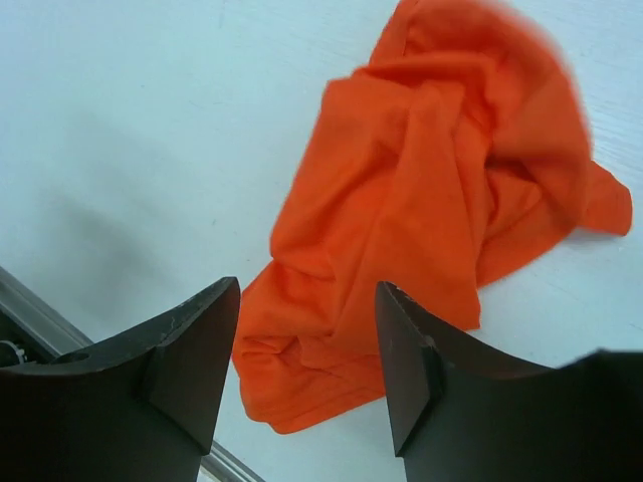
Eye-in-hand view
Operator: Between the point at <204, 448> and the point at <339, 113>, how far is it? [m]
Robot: Around 0.231 meters.
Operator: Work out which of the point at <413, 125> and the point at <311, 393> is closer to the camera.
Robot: The point at <413, 125>.
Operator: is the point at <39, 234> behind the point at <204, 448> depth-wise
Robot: Yes.
